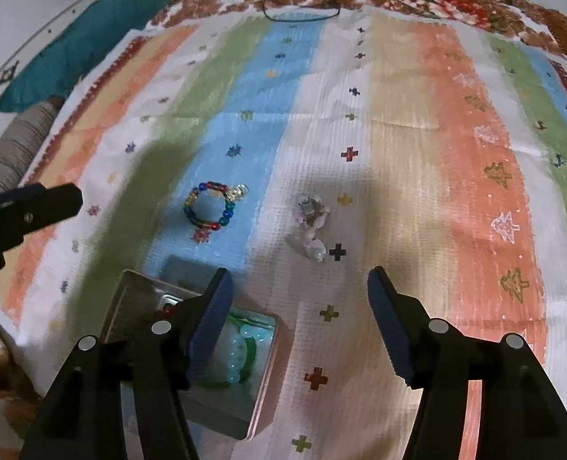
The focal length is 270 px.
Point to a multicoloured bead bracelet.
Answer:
(210, 209)

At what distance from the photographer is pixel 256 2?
555mm

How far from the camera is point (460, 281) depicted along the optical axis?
8.31 inches

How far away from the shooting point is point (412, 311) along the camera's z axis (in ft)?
0.28

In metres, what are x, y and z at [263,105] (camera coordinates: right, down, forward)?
(-0.031, -0.173, 0.352)

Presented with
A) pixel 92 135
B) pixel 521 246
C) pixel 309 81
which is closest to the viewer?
pixel 521 246

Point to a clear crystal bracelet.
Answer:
(312, 227)

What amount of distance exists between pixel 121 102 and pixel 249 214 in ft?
1.37

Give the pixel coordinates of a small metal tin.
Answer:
[263,380]

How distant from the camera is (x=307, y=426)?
17.6cm

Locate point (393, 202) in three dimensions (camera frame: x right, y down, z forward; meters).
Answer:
(0.110, -0.027, 0.257)

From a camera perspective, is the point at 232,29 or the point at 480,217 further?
the point at 232,29

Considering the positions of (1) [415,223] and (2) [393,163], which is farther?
(2) [393,163]

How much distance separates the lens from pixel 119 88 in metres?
0.48

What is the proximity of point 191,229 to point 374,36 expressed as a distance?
0.47 meters

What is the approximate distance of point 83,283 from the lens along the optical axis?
26.7cm

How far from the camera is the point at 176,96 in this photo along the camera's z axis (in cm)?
40.7

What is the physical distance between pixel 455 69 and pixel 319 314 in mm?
452

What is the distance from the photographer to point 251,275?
254mm

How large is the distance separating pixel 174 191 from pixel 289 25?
0.44 m
